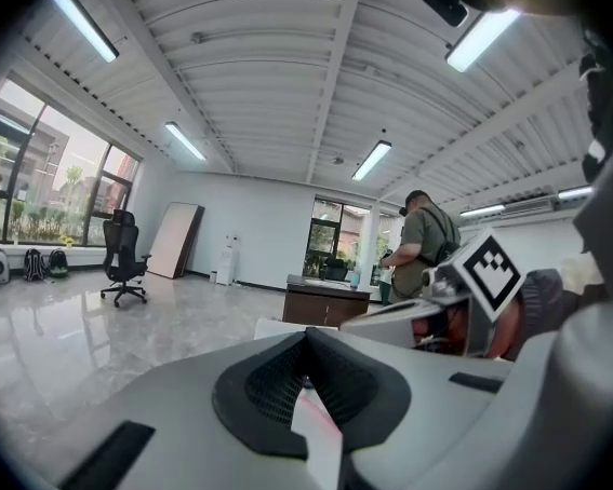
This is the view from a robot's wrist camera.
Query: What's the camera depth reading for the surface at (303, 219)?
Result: 3.67m from the camera.
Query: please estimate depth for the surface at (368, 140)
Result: Its depth is about 2.06m.
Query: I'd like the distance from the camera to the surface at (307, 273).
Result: About 3.64m from the camera.
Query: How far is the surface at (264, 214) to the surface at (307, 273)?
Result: It's about 1.66m.
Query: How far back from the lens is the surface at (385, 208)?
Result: Roughly 3.86m from the viewpoint.
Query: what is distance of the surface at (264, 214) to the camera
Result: Its depth is about 3.57m.
